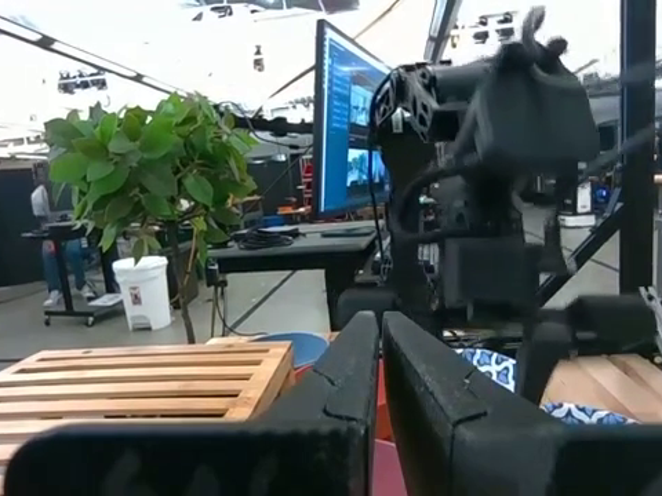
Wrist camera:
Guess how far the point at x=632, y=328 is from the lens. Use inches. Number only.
9.9
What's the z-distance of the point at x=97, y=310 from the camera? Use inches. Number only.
171.5
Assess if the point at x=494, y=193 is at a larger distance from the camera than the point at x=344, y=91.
no
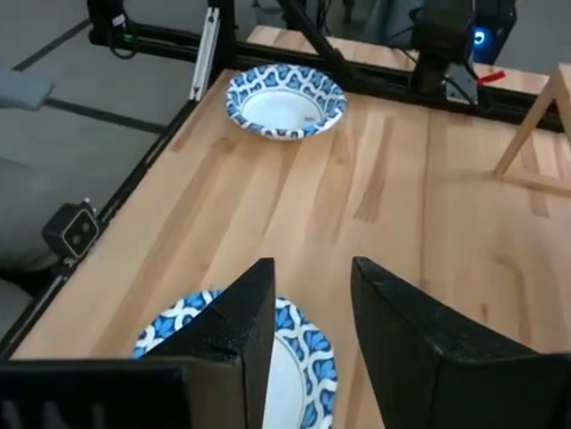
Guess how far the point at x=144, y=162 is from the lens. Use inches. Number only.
21.8
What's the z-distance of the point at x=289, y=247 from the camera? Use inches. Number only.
18.4
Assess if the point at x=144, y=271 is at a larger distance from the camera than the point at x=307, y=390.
yes
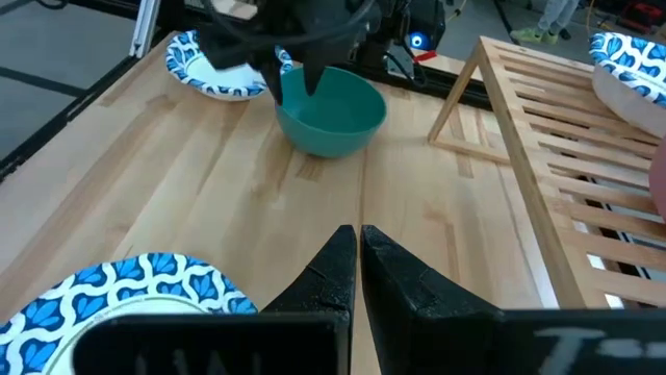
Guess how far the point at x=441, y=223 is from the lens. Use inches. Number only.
17.0
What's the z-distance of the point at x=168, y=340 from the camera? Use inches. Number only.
1.4
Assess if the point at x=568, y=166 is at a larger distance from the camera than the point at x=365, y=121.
no
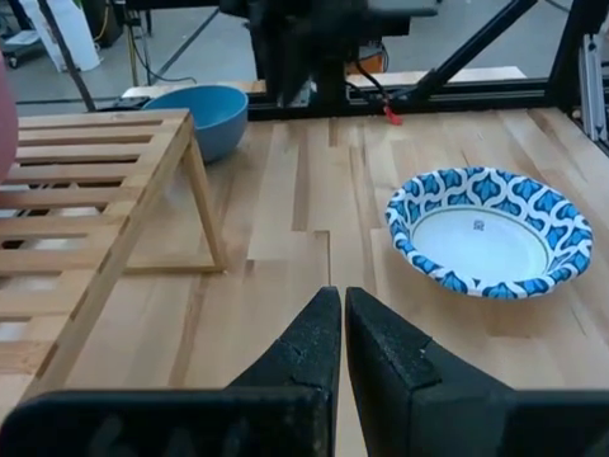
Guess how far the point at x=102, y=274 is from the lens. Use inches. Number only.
7.6
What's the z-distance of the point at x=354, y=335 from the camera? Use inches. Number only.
3.4
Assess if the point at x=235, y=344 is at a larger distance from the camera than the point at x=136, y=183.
yes
